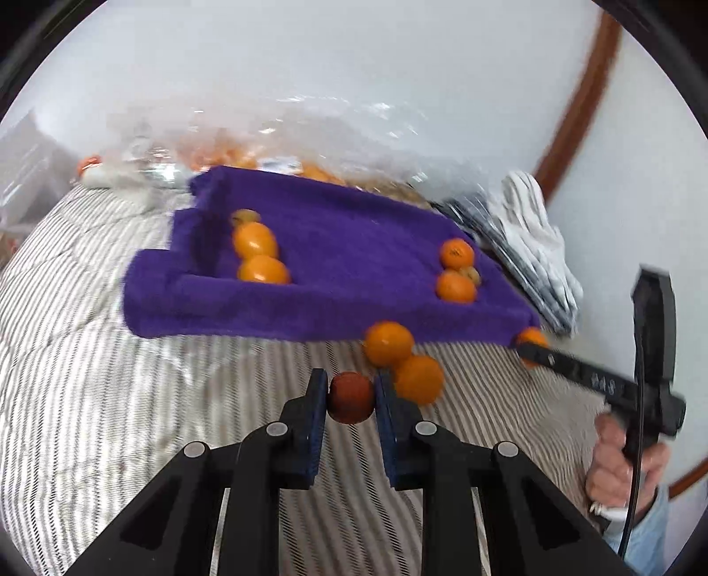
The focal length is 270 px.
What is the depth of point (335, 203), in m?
0.319
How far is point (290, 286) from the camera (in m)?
0.152
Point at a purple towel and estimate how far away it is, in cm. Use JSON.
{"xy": [345, 253], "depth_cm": 26.3}
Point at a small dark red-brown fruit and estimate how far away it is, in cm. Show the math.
Pixel: (351, 398)
Edges: (350, 424), (353, 371)
Size in the image = √((353 - 350)² + (424 - 371)²) = 53 px
Real size ≈ 2.3 cm
Depth = focal length × real size / size in the image = 270 × 2.3 / 53 = 11.7 cm
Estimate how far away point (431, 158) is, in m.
0.378
